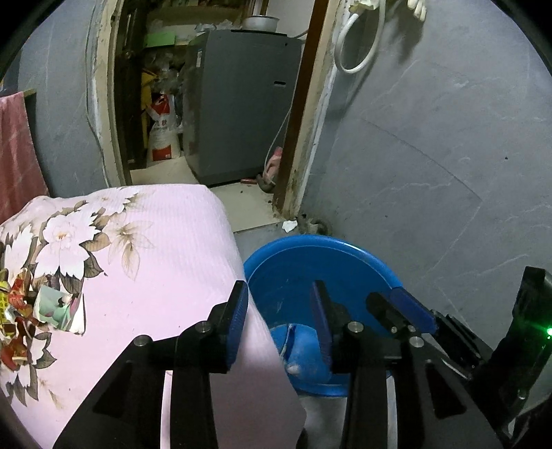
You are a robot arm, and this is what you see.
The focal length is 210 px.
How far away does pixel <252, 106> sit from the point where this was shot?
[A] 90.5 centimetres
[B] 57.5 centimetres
[A]
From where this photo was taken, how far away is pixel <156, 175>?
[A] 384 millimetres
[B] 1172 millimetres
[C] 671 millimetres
[B]
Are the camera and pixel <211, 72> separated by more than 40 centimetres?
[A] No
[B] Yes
[B]
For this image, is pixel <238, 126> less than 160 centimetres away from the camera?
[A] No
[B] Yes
[B]
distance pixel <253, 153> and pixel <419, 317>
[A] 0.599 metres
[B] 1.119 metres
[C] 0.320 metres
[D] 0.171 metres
[B]
